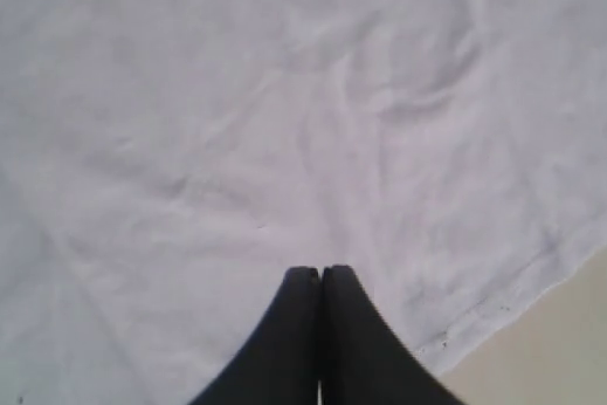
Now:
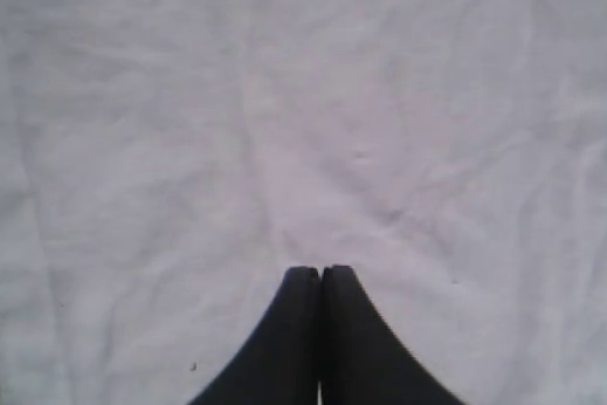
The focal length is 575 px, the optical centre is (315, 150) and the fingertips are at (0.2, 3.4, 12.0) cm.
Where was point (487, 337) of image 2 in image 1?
[307, 264]
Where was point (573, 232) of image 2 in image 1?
[351, 144]
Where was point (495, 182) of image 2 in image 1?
[264, 123]
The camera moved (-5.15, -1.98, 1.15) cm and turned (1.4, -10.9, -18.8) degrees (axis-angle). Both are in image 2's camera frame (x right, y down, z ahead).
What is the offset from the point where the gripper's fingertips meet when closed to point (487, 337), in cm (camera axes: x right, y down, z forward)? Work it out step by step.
Same point in image 1: (307, 264)
Lens distortion: small
Without the rotation = (307, 264) rotated by (-1.4, 10.9, 18.8) degrees = (376, 289)
Parallax in x = 376 - 487 = -111 px
Pixels from centre = 376 - 315 = 61 px
Depth = (focal length · move right - pixels from centre · move ahead) / parallax = (575 · (-5.15) - 61 · 1.15) / (-111) = (-2961.25 - 70.15) / (-111) = -3031.4 / (-111) = 27.3 cm
Right of the camera = (x - centre x) · depth / focal length = (487 - 315) · 27.3 / 575 = 8.2 cm
Down from the camera = (y - centre y) · depth / focal length = (337 - 150) · 27.3 / 575 = 8.9 cm
From the fingertips = (right, down, depth) - fingertips = (8.2, 8.9, 27.3) - (0.2, 3.4, 12.0) = (8.0, 5.5, 15.3) cm
Between the fingers? no
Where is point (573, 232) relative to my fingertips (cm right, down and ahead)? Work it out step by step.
Same point in image 1: (351, 144)
Lens distortion: small
Without the rotation = (351, 144) rotated by (-1.4, 10.9, 18.8) degrees = (459, 188)
Parallax in x = 459 - 573 = -114 px
Pixels from centre = 459 - 315 = 144 px
Depth = (focal length · move right - pixels from centre · move ahead) / parallax = (575 · (-5.15) - 144 · 1.15) / (-114) = (-2961.25 - 165.6) / (-114) = -3126.85 / (-114) = 27.4 cm
Right of the camera = (x - centre x) · depth / focal length = (573 - 315) · 27.4 / 575 = 12.3 cm
Down from the camera = (y - centre y) · depth / focal length = (232 - 150) · 27.4 / 575 = 3.9 cm
From the fingertips = (right, down, depth) - fingertips = (12.3, 3.9, 27.4) - (0.2, 3.4, 12.0) = (12.1, 0.5, 15.4) cm
Between the fingers? no
